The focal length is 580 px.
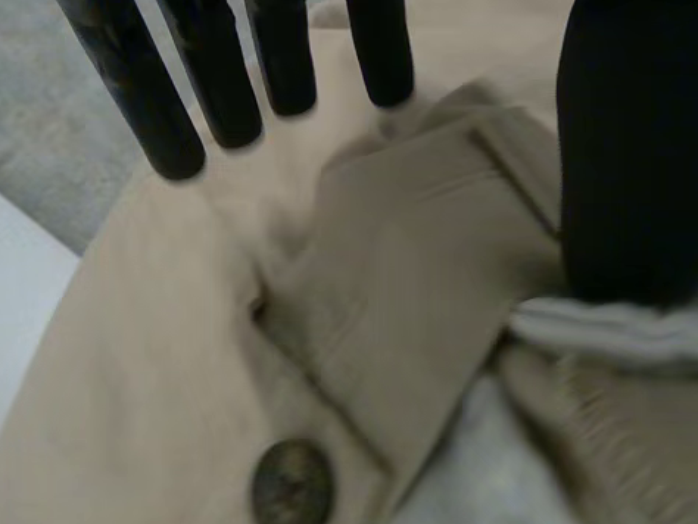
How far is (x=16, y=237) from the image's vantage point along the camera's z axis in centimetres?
47.4

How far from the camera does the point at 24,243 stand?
18.69 inches

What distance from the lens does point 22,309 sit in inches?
15.99

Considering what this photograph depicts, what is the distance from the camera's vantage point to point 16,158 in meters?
0.513

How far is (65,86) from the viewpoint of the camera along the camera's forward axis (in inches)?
19.84

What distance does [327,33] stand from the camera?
0.253 m

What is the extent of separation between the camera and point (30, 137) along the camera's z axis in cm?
51.0

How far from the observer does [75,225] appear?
0.547 metres
